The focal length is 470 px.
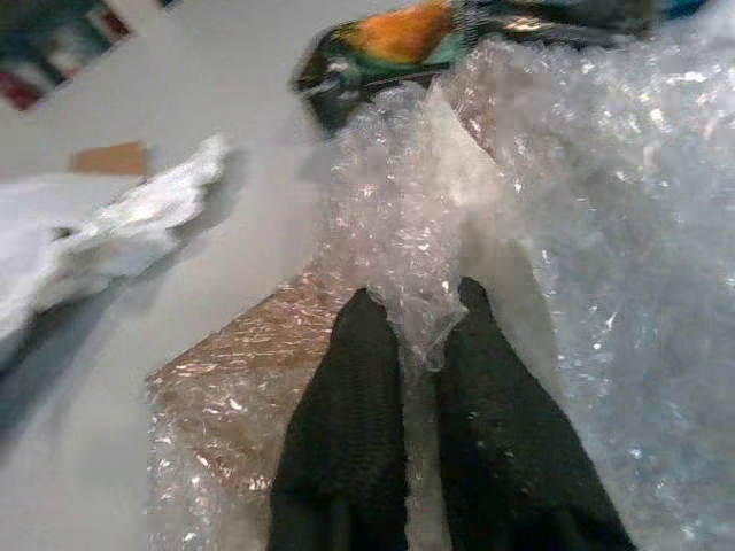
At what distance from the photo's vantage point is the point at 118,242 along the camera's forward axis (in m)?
0.19

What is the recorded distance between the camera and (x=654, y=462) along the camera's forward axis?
3.10 inches

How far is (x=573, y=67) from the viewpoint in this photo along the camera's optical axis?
0.11 m

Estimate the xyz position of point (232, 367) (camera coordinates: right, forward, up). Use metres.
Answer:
(-0.030, 0.102, -0.020)

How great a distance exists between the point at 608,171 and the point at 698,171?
19mm

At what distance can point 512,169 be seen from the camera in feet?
0.33

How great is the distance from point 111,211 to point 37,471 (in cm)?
10.5

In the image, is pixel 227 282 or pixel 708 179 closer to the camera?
pixel 708 179

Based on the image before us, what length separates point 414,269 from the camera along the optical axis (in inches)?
3.42

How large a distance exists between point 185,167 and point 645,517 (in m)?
0.21

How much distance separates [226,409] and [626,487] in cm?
7.5

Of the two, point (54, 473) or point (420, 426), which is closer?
point (420, 426)

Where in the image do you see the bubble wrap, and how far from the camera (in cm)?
(596, 208), 9.4 cm

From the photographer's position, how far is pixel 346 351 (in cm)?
7.0

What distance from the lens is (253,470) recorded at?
0.09m

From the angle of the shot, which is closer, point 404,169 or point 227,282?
point 404,169

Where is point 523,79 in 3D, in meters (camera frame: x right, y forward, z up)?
(0.037, 0.113, 0.048)

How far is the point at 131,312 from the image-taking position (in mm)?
194
